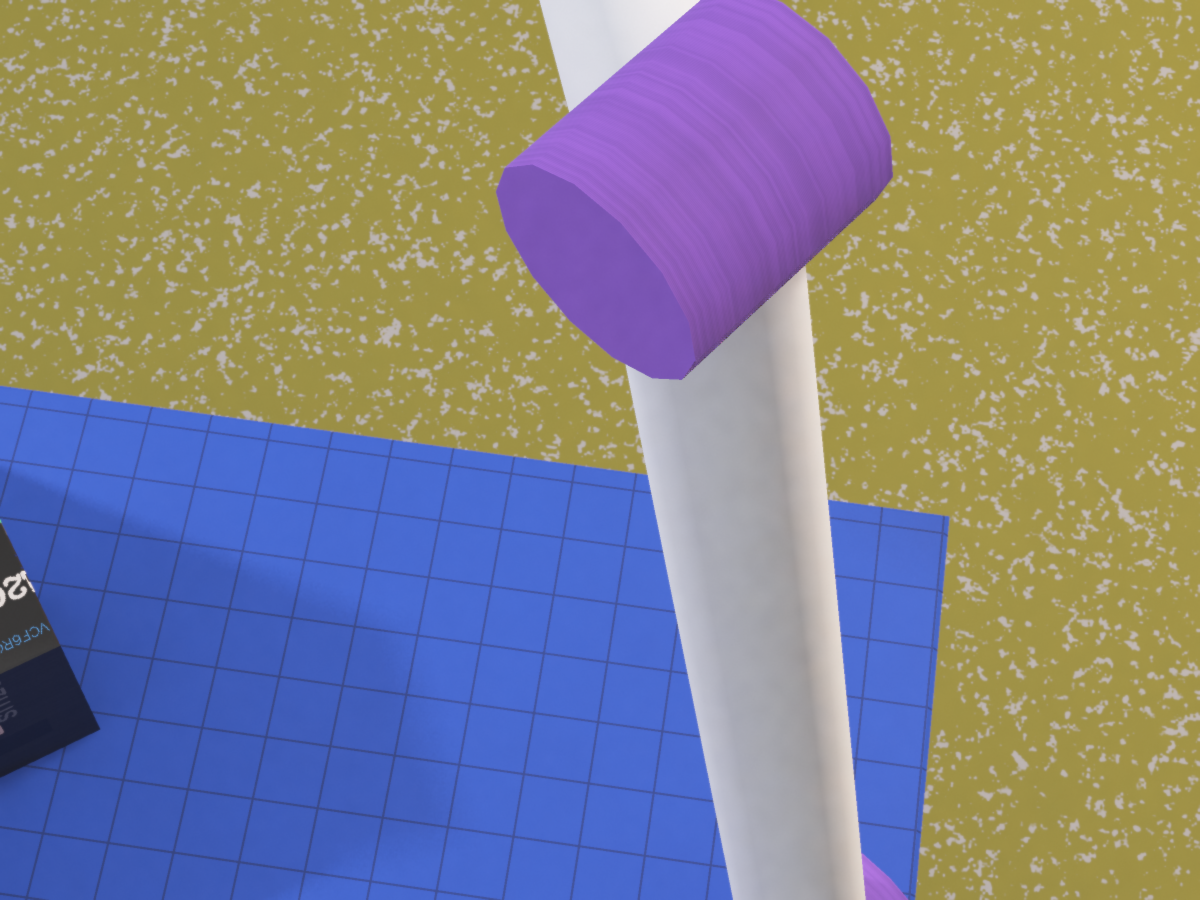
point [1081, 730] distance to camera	174.8cm
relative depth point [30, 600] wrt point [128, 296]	-95.2cm
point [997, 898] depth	169.3cm
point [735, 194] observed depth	48.5cm
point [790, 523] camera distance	58.7cm
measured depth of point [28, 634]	93.3cm
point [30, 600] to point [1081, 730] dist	99.2cm
